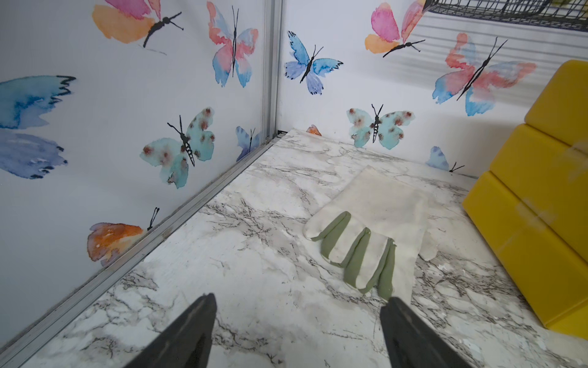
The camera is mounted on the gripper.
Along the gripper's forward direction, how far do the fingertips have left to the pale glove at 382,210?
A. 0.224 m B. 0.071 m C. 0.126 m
A

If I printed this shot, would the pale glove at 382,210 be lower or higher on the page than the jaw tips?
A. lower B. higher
B

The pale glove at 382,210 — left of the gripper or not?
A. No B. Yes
A

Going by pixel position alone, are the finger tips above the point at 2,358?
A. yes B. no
A

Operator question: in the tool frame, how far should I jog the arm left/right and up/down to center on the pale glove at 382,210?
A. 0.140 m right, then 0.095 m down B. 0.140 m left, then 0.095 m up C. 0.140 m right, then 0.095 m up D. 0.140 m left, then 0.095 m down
A

